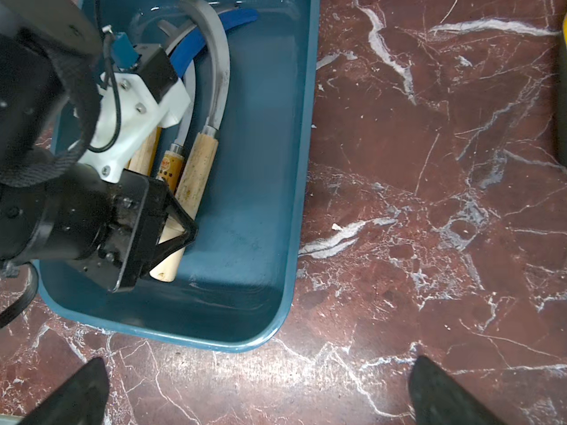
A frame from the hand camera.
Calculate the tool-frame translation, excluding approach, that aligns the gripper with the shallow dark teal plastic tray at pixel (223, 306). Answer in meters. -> 0.03 m to the left; 0.14 m down
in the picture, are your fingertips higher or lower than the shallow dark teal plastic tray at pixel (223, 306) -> lower
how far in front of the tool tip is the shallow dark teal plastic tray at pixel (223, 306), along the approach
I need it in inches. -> 6 in
